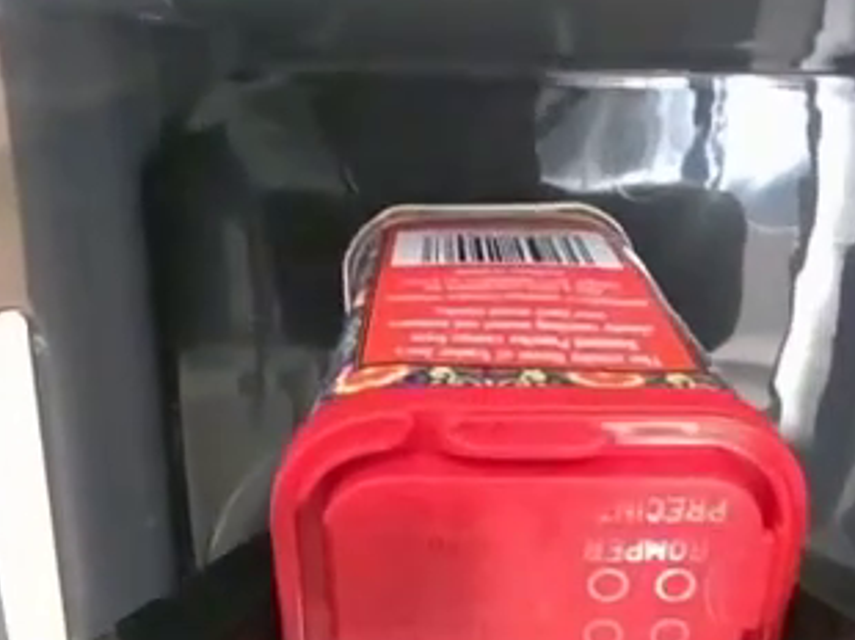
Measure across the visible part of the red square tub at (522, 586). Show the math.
Physical size: about 4.5 cm
Opposite edges: (274, 544), (801, 544)
Size in the image = 801 - 274 = 527 px
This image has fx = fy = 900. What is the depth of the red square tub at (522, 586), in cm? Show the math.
Depth = focal length * physical size / size in the image = 900 * 4.5 / 527 = 7.7 cm
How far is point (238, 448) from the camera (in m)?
0.18
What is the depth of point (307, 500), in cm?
7.5
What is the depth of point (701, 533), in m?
0.07
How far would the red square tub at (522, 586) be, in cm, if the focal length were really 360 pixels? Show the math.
Depth = focal length * physical size / size in the image = 360 * 4.5 / 527 = 3.1 cm
